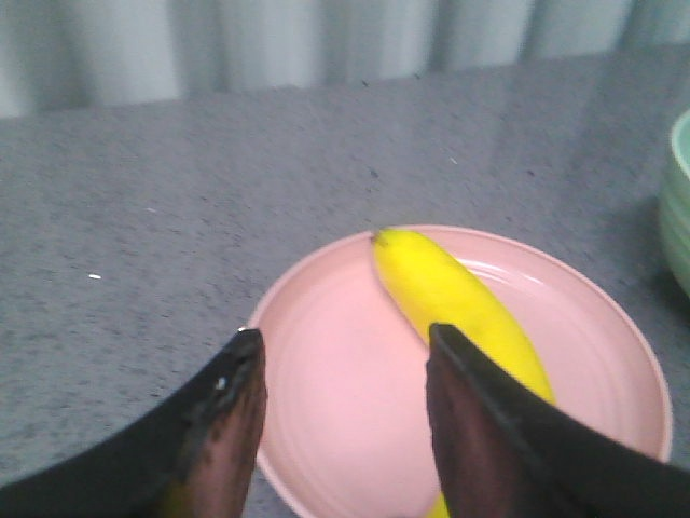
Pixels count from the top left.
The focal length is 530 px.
To line up with the banana at column 453, row 303, should the gripper slide right or left?
=> right
As seen in the frame, should the pink plate at column 345, row 433 be carried up or down to reach the banana at column 453, row 303?
=> up
The banana at column 453, row 303 doesn't move. Which way, right or left, does the pink plate at column 345, row 433 need to travel in the image to reach it?
=> right
Would advancing the gripper 60 millimeters along its pointing direction leave the fingertips short of the point level with the banana at column 453, row 303?
=> yes
